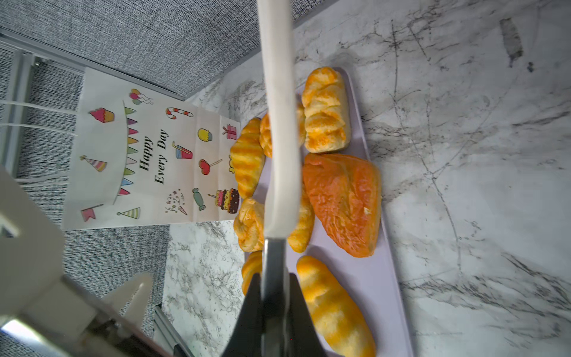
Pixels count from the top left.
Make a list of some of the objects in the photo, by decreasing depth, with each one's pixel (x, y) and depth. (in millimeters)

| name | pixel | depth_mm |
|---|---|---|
| golden bread | [248, 157] | 377 |
| golden bread | [248, 226] | 356 |
| golden bread | [253, 265] | 339 |
| white paper bag | [140, 156] | 312 |
| golden bread | [299, 240] | 295 |
| golden bread | [324, 100] | 266 |
| light purple tray | [371, 282] | 244 |
| golden bread | [335, 316] | 239 |
| golden bread | [343, 191] | 235 |

